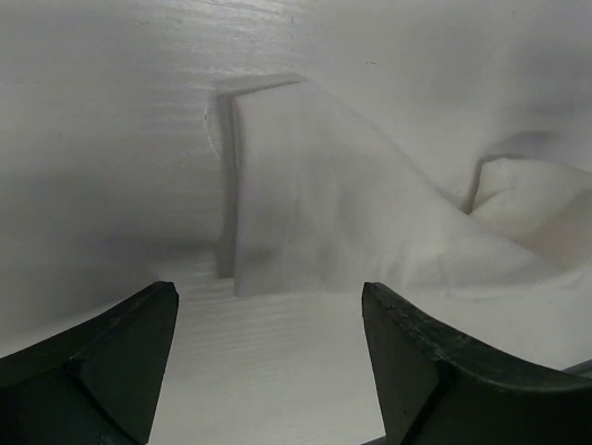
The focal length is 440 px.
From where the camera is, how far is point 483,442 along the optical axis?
0.202ft

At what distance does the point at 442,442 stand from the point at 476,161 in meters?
0.159

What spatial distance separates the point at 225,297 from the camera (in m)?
0.169

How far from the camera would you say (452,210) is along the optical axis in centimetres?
20.5

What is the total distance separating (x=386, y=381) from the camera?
0.119 metres

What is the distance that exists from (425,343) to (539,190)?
0.509 ft

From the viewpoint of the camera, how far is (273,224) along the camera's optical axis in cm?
16.6

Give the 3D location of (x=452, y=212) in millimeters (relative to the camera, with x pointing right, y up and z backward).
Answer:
(72, 4, -205)

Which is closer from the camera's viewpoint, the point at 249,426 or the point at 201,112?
the point at 201,112

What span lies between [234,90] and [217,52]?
0.012 meters

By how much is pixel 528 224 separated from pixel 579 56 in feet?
0.274

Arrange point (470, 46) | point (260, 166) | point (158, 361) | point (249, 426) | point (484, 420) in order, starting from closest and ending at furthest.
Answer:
point (484, 420) < point (158, 361) < point (260, 166) < point (470, 46) < point (249, 426)

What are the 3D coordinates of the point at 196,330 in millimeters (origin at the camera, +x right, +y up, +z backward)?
(-39, -42, -169)

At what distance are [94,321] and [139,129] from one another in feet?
0.191

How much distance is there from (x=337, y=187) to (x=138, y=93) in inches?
3.18

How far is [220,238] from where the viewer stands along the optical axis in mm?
158

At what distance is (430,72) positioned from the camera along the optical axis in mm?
175

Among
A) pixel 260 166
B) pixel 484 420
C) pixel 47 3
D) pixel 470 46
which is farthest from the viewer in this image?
pixel 470 46

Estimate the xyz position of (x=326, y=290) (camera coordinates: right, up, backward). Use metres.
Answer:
(0.013, -0.030, -0.194)

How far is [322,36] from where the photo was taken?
0.148m

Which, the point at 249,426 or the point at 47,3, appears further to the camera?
the point at 249,426

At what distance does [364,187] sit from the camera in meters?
0.180

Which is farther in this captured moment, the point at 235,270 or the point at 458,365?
the point at 235,270
